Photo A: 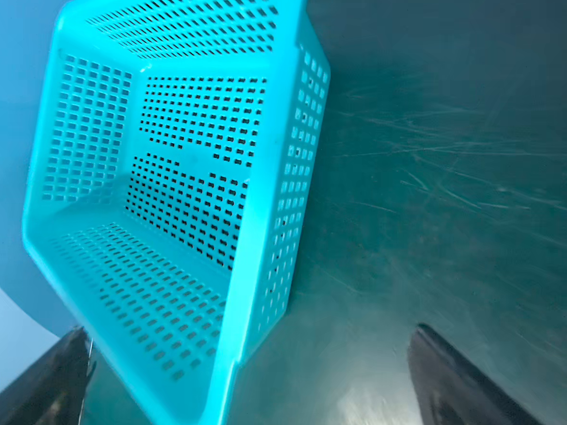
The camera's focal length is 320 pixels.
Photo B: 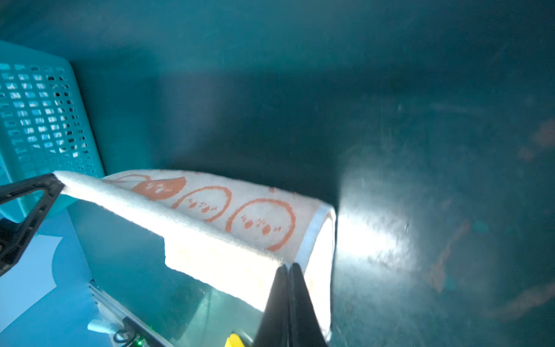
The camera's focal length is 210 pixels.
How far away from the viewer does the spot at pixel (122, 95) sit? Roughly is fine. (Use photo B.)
27 cm.

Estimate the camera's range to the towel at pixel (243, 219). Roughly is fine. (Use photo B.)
It's about 16 cm away.

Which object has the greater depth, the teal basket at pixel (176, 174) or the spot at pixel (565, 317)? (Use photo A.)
The teal basket at pixel (176, 174) is more distant.

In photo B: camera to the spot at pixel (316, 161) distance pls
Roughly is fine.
The spot at pixel (316, 161) sits about 17 cm away.

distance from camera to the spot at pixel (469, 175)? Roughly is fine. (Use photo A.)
Close to 20 cm.

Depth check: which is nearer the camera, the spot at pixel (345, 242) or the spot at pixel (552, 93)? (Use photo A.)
Pretty sure it's the spot at pixel (552, 93).

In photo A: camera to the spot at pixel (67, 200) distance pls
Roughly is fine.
37 cm, roughly.

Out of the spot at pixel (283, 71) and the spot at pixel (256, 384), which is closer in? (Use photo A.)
The spot at pixel (283, 71), by the look of it.

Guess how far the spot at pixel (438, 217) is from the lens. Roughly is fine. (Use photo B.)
The spot at pixel (438, 217) sits about 14 cm away.

